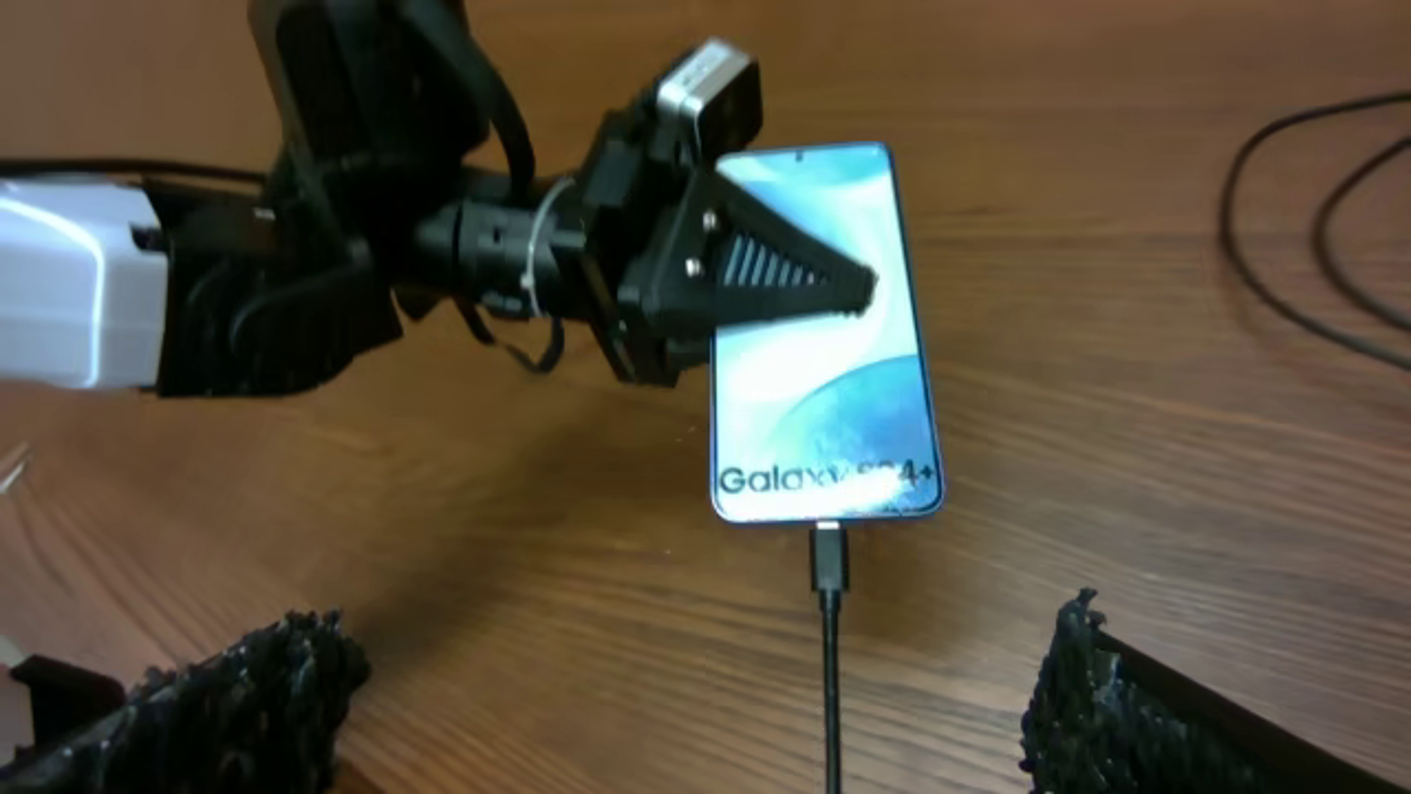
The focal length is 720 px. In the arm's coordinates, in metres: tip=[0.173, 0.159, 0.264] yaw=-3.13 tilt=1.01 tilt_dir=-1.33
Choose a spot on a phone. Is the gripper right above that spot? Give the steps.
Phone: pixel (825, 444)
Spot straight below the gripper: (910, 777)
Error right in the picture: about 0.001 m
Error up in the picture: about 0.090 m
Picture right, in the arm's axes = (cos(yaw), sin(yaw)) = (cos(-3.13), sin(-3.13)) = (-1.000, -0.012)
Picture up, in the arm's axes = (-sin(yaw), cos(yaw)) = (0.012, -1.000)
Move = error right * picture right + error up * picture up = 0.001 * (-1.000, -0.012) + 0.090 * (0.012, -1.000) = (0.000, -0.090) m
New position = tip + move = (0.173, 0.159) + (0.000, -0.090) = (0.173, 0.069) m
Distance to move = sqrt(0.000^2 + (-0.090)^2) = 0.090 m
Lined up (within 0.02 m)? 0.090 >= 0.02, so no
